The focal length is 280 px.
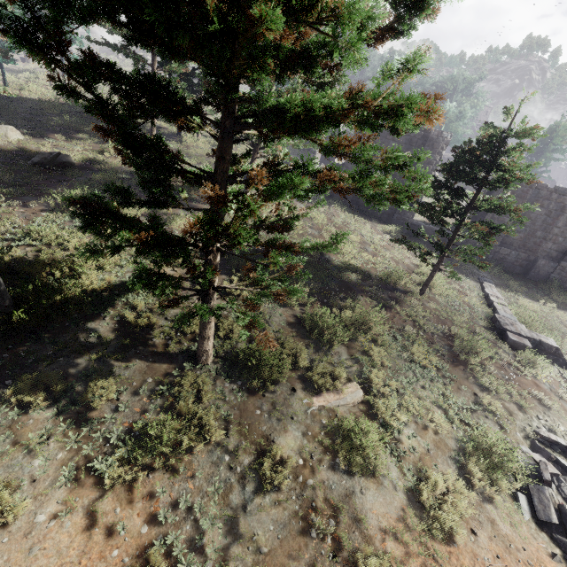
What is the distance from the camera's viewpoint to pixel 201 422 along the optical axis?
5965 millimetres

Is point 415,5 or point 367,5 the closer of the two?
point 367,5

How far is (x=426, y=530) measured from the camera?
5422mm

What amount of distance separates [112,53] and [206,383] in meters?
87.8

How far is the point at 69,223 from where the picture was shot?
11.0m

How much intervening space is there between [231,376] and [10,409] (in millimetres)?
4248

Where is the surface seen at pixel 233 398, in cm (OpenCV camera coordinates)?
(-119, 273, 673)

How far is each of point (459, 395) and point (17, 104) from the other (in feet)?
109

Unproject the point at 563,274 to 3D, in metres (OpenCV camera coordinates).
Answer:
(18.82, -0.62, 19.03)

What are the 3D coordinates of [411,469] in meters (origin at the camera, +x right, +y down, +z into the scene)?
(2.97, 4.30, 6.57)

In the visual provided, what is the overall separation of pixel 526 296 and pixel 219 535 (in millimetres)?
21345

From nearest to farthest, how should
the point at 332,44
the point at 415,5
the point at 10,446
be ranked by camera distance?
1. the point at 332,44
2. the point at 415,5
3. the point at 10,446

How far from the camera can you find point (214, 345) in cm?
789

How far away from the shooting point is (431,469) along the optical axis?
642 centimetres

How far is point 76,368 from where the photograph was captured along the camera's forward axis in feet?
20.7

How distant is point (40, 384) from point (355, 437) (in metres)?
6.78

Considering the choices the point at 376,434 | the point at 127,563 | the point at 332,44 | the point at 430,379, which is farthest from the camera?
the point at 430,379

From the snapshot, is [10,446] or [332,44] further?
[10,446]

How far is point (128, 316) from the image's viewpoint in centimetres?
770

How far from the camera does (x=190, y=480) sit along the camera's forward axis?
17.4 ft

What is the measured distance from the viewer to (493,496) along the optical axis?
652 cm

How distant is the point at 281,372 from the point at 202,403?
2115 millimetres

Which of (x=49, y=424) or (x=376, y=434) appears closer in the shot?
(x=49, y=424)
